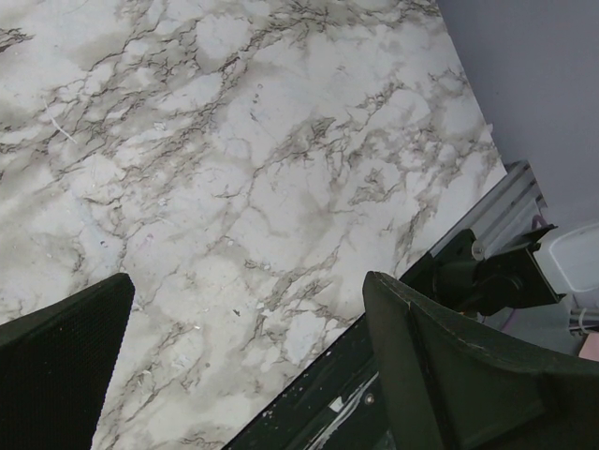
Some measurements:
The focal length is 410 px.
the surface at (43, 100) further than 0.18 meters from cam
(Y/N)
Y
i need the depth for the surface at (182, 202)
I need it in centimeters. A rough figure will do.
36 centimeters.
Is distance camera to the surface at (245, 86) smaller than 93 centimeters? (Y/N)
Y
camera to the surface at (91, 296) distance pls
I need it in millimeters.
109 millimeters.
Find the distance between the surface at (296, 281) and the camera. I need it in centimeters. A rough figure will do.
Maybe 42 centimeters.
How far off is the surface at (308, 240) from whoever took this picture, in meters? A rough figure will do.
It's roughly 0.44 meters from the lens.
